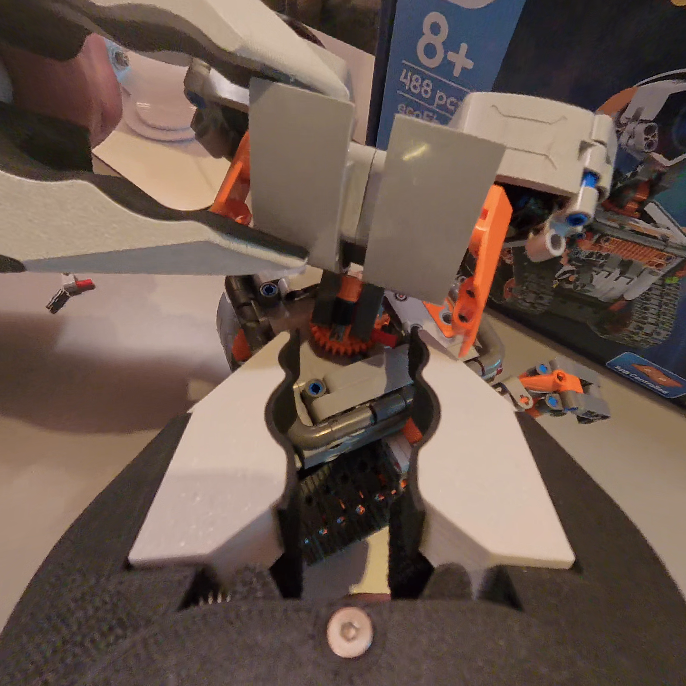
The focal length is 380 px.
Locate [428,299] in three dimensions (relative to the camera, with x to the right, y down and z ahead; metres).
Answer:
(0.023, -0.011, 0.104)

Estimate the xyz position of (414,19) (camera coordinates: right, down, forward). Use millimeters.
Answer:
(35, -155, 196)

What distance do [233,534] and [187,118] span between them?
16.51 inches

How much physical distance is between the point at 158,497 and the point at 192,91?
103 mm

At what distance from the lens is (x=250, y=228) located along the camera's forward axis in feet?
0.329

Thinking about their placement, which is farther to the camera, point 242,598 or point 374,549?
point 374,549

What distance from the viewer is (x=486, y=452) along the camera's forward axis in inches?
3.10

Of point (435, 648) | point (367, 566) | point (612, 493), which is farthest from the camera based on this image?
point (612, 493)

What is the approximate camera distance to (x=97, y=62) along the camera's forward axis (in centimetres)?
15.1

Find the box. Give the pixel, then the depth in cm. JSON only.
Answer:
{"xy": [638, 159], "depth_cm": 18.3}

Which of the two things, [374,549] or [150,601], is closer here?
[150,601]

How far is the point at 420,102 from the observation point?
224 mm

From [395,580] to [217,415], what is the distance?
17.3 centimetres

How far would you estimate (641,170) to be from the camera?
0.608ft

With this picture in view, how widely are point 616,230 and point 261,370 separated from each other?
0.701 feet

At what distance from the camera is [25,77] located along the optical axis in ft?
0.390

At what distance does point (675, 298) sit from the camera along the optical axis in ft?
0.720

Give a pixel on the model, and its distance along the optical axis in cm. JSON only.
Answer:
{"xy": [372, 188], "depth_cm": 9.6}

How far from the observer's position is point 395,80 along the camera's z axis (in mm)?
223
